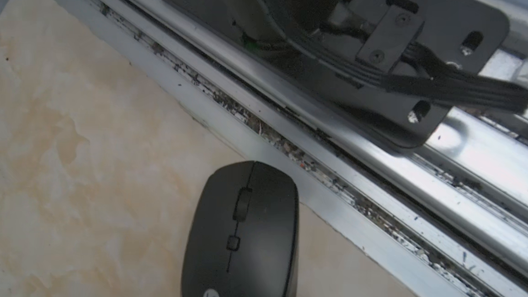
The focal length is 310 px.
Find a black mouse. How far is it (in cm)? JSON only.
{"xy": [242, 263], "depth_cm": 14.3}
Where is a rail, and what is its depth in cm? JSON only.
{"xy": [391, 178], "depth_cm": 15.3}
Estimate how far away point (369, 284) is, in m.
0.15
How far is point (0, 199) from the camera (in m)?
0.25
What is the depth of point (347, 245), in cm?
15.5
